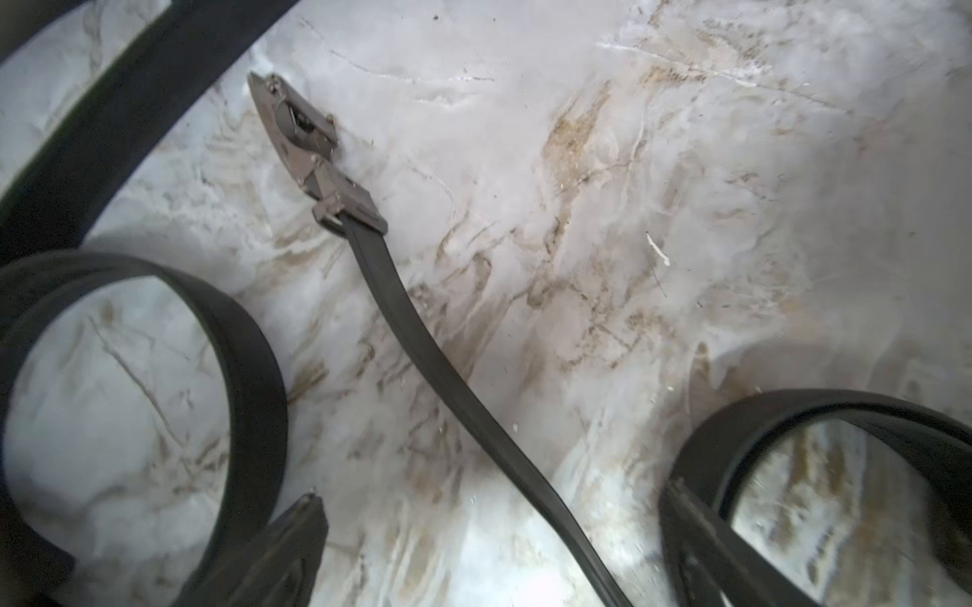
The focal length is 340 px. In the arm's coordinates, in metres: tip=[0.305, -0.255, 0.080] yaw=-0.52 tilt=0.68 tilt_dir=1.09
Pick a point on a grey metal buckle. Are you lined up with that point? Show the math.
Grey metal buckle: pixel (348, 200)
Going straight down, the gripper lands at: (485, 461)
Error right in the picture: about -0.060 m
Error up in the picture: about 0.109 m
Picture right, in the arm's axes = (cos(yaw), sin(yaw)) = (cos(-0.52), sin(-0.52)) = (0.868, -0.497)
Picture up, in the arm's axes = (-sin(yaw), cos(yaw)) = (0.497, 0.868)
Move = error right * picture right + error up * picture up = -0.060 * (0.868, -0.497) + 0.109 * (0.497, 0.868) = (0.002, 0.124) m
Target = tip + move = (0.305, -0.255) + (0.002, 0.124) = (0.307, -0.131) m
Distance to move = sqrt(0.002^2 + 0.124^2) = 0.124 m
Lined up (within 0.02 m)? 0.124 >= 0.02, so no
